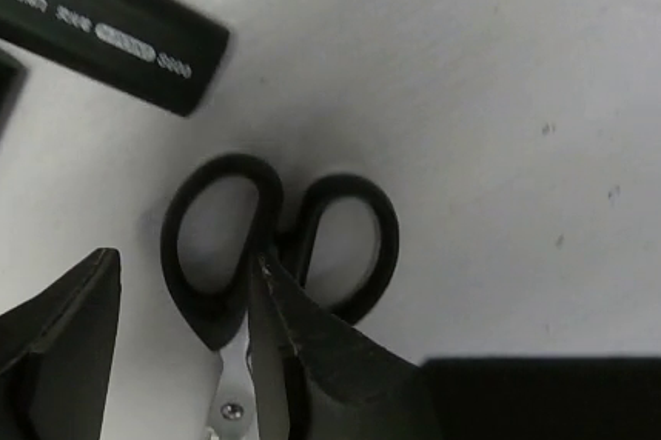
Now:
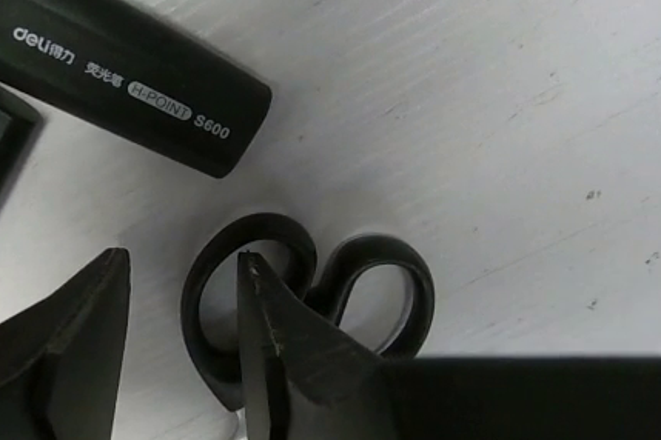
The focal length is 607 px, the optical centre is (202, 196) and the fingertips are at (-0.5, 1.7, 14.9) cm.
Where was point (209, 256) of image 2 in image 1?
[184, 194]
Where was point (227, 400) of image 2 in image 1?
[211, 341]
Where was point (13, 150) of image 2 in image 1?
out of view
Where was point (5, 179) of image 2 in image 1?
out of view
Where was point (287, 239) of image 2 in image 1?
[255, 177]
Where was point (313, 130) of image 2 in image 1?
[274, 72]
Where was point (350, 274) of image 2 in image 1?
[316, 210]
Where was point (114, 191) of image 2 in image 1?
[93, 134]
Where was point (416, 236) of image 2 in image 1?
[381, 173]
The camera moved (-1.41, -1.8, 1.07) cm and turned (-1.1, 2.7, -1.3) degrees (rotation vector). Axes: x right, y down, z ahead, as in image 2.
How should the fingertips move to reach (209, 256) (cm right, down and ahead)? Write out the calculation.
Same point in image 1: (184, 194)
Lens distortion: small
With the camera's turn undone = (184, 194) rotated by (1.1, -2.7, 1.3) degrees = (155, 182)
Disparity in y = 182 − 256 = -74 px
Pixels from centre = 182 − 196 = -14 px
Depth = (focal length × move down − pixels from centre × move ahead) / disparity = (607 × (-1.8) − (-14) × 1.07) / (-74) = (-1092.6 − (-14.98)) / (-74) = -1077.62 / (-74) = 14.6 cm
Right of the camera = (x − centre x) × depth / focal length = (209 − 202) × 14.6 / 607 = 0.2 cm
Down from the camera = (y − centre y) × depth / focal length = (256 − 196) × 14.6 / 607 = 1.4 cm
From the fingertips = (right, down, depth) − fingertips = (0.2, 1.4, 14.6) − (-0.5, 1.7, 14.9) = (0.7, -0.3, -0.3) cm
Would the fingertips close on that exact spot? yes
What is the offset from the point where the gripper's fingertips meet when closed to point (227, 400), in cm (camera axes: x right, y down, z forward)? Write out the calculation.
Same point in image 1: (211, 341)
Lens distortion: small
With the camera's turn undone = (211, 341) rotated by (1.1, -2.7, 1.3) degrees = (179, 329)
Disparity in y = 329 − 400 = -71 px
Pixels from centre = 329 − 196 = 133 px
Depth = (focal length × move down − pixels from centre × move ahead) / disparity = (607 × (-1.8) − 133 × 1.07) / (-71) = (-1092.6 − 142.31) / (-71) = -1234.91 / (-71) = 17.4 cm
Right of the camera = (x − centre x) × depth / focal length = (227 − 202) × 17.4 / 607 = 0.7 cm
Down from the camera = (y − centre y) × depth / focal length = (400 − 196) × 17.4 / 607 = 5.8 cm
From the fingertips = (right, down, depth) − fingertips = (0.7, 5.8, 17.4) − (-0.5, 1.7, 14.9) = (1.2, 4.1, 2.5) cm
Would the fingertips close on that exact spot? no
